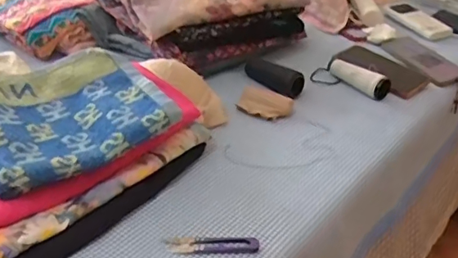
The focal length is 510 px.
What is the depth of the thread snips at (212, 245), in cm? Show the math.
Edges: (167, 246), (259, 245)
Actual size ~ 9.9 cm
Apparent size = sqrt((259 - 167)**2 + (246 - 245)**2) = 92 px
Depth = focal length * actual size / apparent size = 510 * 9.9 / 92 = 54.9 cm
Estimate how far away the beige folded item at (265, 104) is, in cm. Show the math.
Edges: (240, 97), (292, 112)
Actual size ~ 8.2 cm
Apparent size = sqrt((292 - 240)**2 + (112 - 97)**2) = 54 px
Depth = focal length * actual size / apparent size = 510 * 8.2 / 54 = 77.4 cm
